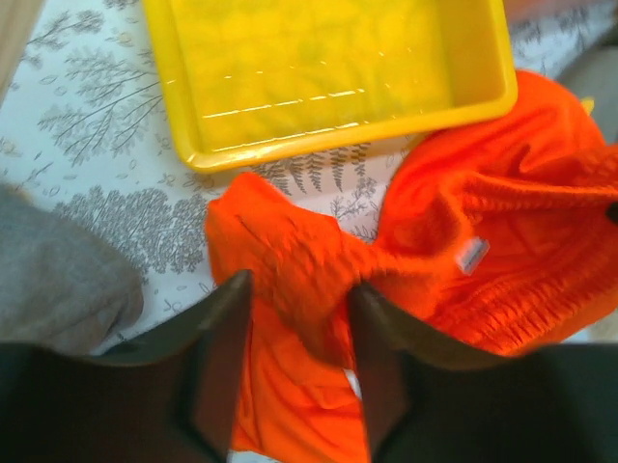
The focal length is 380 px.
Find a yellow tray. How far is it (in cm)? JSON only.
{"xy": [268, 79], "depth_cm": 30.3}
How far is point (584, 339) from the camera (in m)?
0.37
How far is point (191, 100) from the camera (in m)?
0.29
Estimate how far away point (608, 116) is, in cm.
32.0
